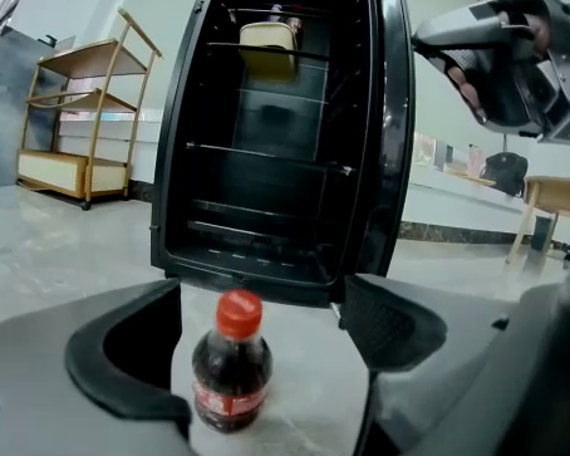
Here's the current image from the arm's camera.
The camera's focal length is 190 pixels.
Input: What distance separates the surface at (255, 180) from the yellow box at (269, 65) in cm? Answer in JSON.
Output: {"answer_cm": 28.0}
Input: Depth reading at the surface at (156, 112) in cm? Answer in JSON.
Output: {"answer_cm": 67.9}
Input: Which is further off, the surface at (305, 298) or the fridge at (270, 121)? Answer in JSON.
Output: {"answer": "fridge at (270, 121)"}
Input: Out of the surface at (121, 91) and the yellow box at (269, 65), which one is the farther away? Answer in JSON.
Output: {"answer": "surface at (121, 91)"}
